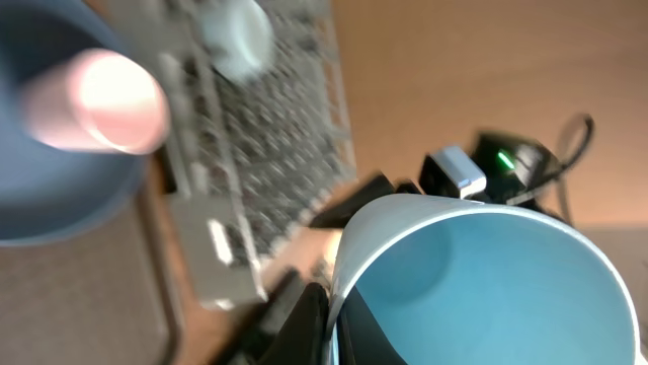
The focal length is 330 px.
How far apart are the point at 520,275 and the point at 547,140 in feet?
2.810

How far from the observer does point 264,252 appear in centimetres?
53.2

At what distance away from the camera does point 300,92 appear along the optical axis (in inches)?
29.18

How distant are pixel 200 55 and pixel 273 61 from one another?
1.063ft

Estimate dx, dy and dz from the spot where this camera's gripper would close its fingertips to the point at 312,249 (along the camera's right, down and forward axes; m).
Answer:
(-0.034, 0.130, 0.712)

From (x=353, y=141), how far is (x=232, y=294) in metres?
0.621

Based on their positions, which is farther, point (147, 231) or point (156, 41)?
point (147, 231)

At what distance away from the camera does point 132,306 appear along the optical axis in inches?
13.62

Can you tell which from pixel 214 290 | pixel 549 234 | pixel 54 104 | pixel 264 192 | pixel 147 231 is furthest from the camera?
pixel 264 192

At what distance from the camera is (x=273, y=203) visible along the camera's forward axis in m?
0.610

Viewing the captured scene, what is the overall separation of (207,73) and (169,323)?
0.290 m

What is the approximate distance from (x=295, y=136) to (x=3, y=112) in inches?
19.05

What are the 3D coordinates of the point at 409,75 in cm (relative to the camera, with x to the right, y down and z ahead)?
(21.3, -27.5, 84.3)

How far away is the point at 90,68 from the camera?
23.5 cm

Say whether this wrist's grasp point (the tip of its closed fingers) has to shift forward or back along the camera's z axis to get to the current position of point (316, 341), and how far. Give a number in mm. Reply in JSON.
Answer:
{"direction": "back", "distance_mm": 28}

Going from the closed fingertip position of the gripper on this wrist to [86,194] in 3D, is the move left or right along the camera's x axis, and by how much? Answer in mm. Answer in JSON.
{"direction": "left", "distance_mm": 211}

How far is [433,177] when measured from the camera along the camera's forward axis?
0.819 feet

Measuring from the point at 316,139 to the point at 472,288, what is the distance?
68.3 centimetres

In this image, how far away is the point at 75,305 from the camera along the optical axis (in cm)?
29.4

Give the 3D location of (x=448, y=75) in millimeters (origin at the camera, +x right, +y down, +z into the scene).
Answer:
(302, -267, 816)

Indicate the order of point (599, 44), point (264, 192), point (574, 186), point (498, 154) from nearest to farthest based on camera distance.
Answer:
1. point (498, 154)
2. point (264, 192)
3. point (599, 44)
4. point (574, 186)

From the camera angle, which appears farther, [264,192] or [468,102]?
[468,102]

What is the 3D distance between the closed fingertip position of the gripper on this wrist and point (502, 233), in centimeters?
6.1

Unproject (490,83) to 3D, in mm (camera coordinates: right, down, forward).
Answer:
(399, -241, 795)

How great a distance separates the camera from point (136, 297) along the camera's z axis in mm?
352

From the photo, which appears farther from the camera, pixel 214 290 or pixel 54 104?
pixel 214 290

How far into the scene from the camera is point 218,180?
38.1 cm
